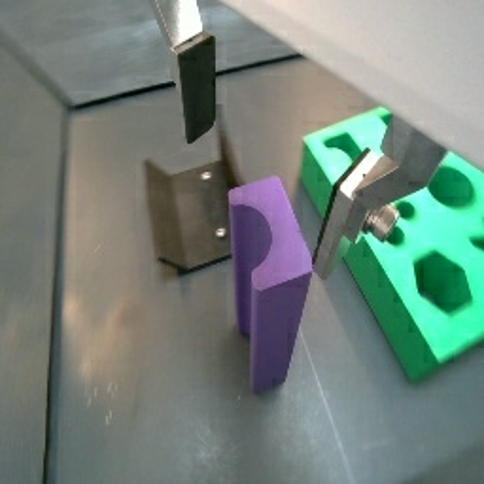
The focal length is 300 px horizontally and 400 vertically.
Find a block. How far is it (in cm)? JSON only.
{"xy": [273, 265], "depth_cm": 16.7}
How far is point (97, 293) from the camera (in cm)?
33.2
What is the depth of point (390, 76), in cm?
6.4
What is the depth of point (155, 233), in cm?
32.1
